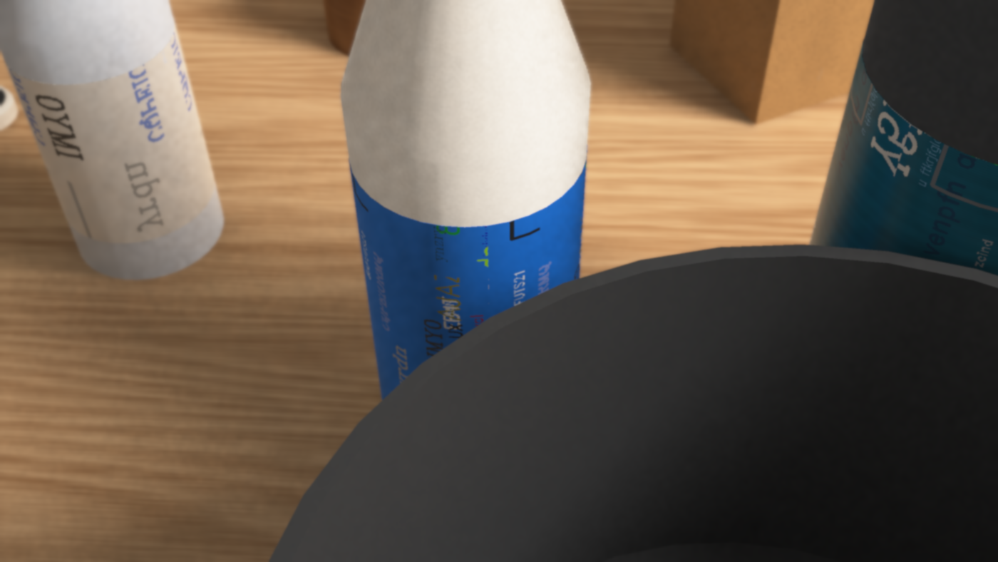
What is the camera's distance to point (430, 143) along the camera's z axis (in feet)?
0.63

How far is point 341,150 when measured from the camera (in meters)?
0.37

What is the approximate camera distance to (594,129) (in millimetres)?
373

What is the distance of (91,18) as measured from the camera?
0.872ft

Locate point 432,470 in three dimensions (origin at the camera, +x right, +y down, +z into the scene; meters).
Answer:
(-0.012, 0.033, 0.189)

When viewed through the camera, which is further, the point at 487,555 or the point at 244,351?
the point at 244,351

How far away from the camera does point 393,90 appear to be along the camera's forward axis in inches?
7.56

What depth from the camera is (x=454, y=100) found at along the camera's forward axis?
0.19 meters

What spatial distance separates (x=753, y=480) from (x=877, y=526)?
1.15 inches

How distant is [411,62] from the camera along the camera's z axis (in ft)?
0.62

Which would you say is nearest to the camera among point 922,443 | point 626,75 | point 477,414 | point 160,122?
point 477,414

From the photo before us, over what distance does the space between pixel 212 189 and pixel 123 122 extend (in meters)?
0.05

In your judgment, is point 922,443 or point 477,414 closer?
point 477,414

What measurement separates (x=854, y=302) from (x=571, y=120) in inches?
2.41

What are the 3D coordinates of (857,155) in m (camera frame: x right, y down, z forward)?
(0.067, -0.023, 0.204)

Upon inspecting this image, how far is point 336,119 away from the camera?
1.240ft

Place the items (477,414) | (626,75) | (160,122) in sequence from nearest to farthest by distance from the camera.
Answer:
(477,414) → (160,122) → (626,75)

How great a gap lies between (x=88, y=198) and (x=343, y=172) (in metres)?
0.09

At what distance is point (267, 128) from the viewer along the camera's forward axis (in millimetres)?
375

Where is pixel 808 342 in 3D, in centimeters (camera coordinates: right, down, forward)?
(5.9, 1.2, 20.8)

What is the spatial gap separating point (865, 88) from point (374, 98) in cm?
8.8

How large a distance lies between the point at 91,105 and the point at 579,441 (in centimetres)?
15.5

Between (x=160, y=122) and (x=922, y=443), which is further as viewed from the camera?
(x=160, y=122)
